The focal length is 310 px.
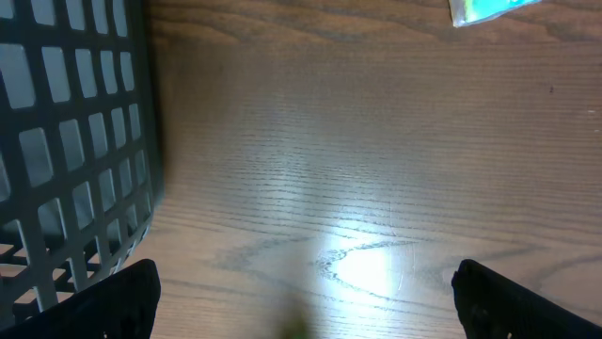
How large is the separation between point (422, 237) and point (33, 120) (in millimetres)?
297

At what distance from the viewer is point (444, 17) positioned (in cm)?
23.3

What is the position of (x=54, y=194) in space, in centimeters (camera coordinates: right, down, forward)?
(-12.4, 1.2, 15.0)

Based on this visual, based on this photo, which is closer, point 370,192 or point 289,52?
point 289,52

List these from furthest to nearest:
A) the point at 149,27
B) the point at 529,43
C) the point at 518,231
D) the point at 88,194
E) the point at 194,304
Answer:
the point at 194,304
the point at 518,231
the point at 149,27
the point at 529,43
the point at 88,194

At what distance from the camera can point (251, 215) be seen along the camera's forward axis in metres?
0.302

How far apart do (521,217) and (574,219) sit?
0.045 m

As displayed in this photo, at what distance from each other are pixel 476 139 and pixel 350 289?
7.47 inches

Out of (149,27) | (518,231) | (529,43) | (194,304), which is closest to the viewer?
(529,43)

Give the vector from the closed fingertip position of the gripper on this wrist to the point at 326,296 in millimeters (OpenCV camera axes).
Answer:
(26, 100, 229)

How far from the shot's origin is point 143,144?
0.240 m

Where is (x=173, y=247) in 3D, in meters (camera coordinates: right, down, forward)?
(-0.138, 0.081, 0.323)

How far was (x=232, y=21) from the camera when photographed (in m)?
0.247

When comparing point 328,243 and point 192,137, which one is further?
point 328,243

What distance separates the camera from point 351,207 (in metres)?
0.290

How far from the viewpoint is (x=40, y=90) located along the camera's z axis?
0.456ft

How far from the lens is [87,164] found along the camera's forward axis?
0.173 meters

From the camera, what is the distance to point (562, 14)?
225 mm

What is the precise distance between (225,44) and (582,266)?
1.266 ft

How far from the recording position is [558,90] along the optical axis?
0.793 feet

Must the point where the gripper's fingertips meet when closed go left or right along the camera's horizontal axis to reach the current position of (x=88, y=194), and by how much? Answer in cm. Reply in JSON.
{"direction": "left", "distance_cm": 12.3}

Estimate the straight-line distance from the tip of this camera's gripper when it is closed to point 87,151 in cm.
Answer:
15.1

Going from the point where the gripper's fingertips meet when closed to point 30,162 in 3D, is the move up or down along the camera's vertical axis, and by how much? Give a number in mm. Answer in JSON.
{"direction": "up", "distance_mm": 37}

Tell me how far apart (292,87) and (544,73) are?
20.1cm

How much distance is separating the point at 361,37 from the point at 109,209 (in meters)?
0.221

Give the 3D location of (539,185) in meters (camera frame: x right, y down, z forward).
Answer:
(0.208, 0.013, 0.267)

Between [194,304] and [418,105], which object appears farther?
[194,304]
